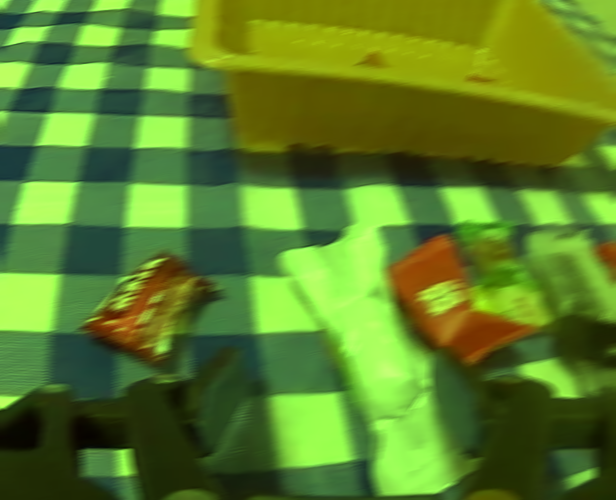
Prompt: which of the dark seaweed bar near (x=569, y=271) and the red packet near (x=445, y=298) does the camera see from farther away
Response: dark seaweed bar

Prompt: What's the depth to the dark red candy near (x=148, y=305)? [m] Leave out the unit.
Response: 0.184

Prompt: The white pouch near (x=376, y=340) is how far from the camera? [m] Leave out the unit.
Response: 0.182

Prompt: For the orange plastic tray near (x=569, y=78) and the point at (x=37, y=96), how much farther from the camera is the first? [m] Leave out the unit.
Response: 0.053

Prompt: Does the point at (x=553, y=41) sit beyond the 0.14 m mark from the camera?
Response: yep

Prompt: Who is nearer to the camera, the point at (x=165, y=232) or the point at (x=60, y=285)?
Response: point at (x=60, y=285)

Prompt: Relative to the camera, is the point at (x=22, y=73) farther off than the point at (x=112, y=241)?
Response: yep

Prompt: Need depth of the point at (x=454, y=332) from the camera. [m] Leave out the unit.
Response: 0.184

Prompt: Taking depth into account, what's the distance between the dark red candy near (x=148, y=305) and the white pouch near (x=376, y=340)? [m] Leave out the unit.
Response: 0.084

